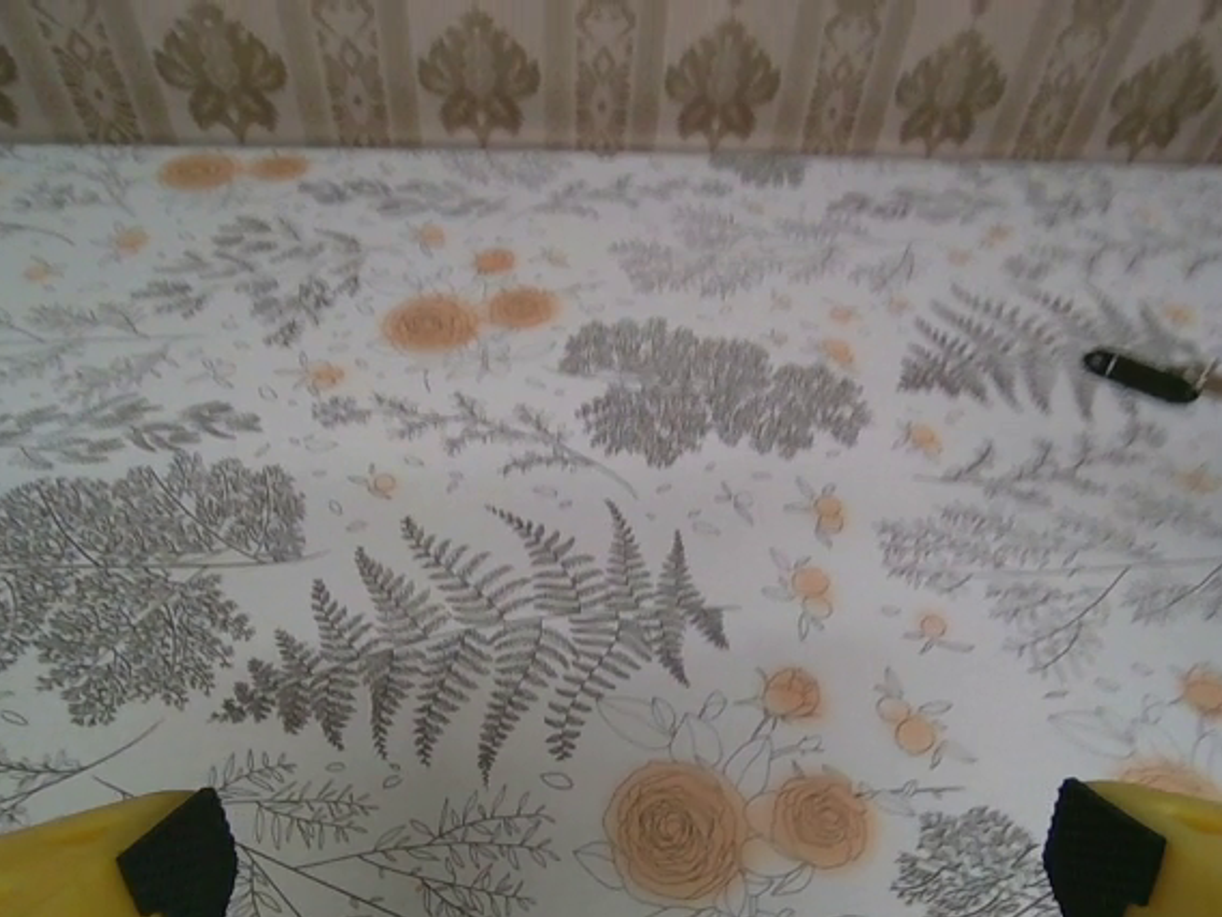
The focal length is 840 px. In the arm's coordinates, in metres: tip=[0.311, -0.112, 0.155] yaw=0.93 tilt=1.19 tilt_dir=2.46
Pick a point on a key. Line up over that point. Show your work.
Key: at (1139, 375)
Going straight down, the gripper lands: below the picture
Offset right in the picture ~ 0.241 m
Offset up in the picture ~ 0.259 m
Picture right, in the arm's axes = (cos(yaw), sin(yaw)) = (cos(0.93), sin(0.93)) = (0.598, 0.802)
Picture up, in the arm's axes = (-sin(yaw), cos(yaw)) = (-0.802, 0.598)
Move = offset right * picture right + offset up * picture up = 0.241 * (0.598, 0.802) + 0.259 * (-0.802, 0.598) = (-0.064, 0.348) m
Goal = tip + move = (0.311, -0.112) + (-0.064, 0.348) = (0.247, 0.236) m
Distance to move = sqrt((-0.064)**2 + 0.348**2) = 0.354 m
Lined up before moving (within 0.02 m)? 0.354 >= 0.02, so no
